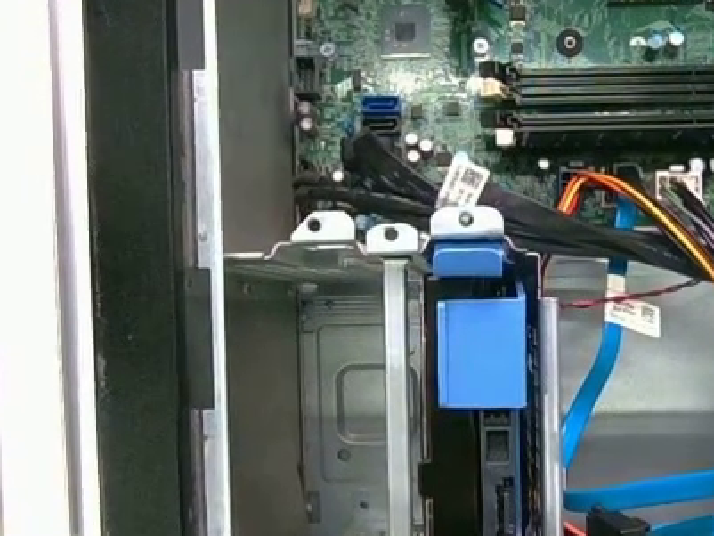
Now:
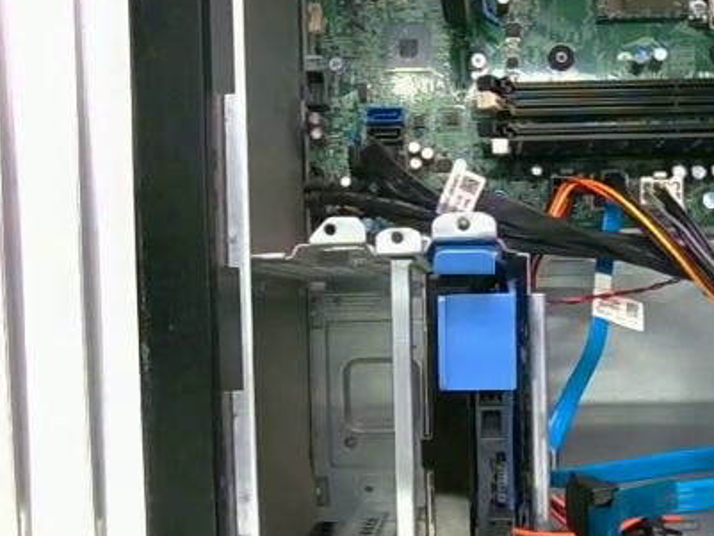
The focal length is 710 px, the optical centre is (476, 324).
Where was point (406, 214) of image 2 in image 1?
[403, 210]
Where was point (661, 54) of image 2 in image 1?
[677, 38]
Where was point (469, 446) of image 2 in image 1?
[472, 469]
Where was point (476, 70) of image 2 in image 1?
[478, 56]
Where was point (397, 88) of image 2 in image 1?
[394, 75]
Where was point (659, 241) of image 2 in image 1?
[678, 239]
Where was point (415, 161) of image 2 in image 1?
[413, 153]
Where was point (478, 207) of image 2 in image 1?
[481, 202]
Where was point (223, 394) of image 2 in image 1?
[191, 412]
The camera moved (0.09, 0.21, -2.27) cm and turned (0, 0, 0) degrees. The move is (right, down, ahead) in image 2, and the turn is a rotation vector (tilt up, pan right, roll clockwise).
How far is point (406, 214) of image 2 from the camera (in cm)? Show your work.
Match in image 1: (403, 210)
Lens distortion: small
Without the rotation = (403, 210) rotated by (0, 0, 0) degrees = (403, 210)
Parallax in y = 210 - 214 = -4 px, too small to triangulate
Estimated depth ≈ 27.5 cm
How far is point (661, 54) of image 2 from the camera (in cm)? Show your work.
Match in image 1: (677, 38)
Lens distortion: small
Without the rotation = (677, 38) rotated by (0, 0, 0) degrees = (677, 38)
Parallax in x = 677 - 661 = 16 px
Pixels from centre = 677 - 476 = 201 px
Depth = (focal length * move right - pixels from centre * move ahead) / parallax = (710 * 0.09 - 201 * (-2.27)) / 16 = (63.9 - (-456.27)) / 16 = 520.17 / 16 = 32.5 cm
